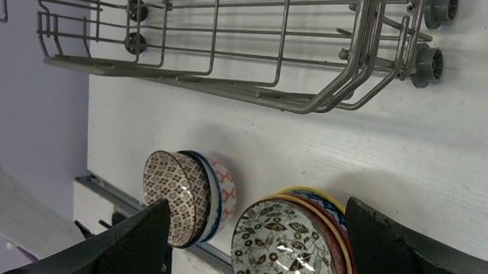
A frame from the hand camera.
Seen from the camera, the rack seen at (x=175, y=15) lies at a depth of 51.1 centimeters.
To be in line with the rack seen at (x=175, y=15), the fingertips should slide 12.4 centimeters to the left.
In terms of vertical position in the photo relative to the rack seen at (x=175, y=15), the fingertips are further down.
